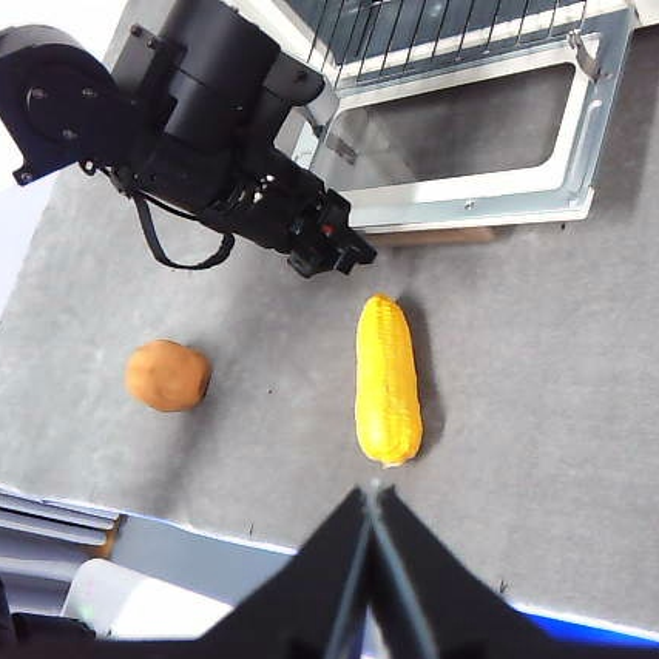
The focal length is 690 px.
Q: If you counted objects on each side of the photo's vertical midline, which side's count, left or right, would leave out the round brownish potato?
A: Right
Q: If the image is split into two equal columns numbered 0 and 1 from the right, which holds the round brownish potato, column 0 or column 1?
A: Column 1
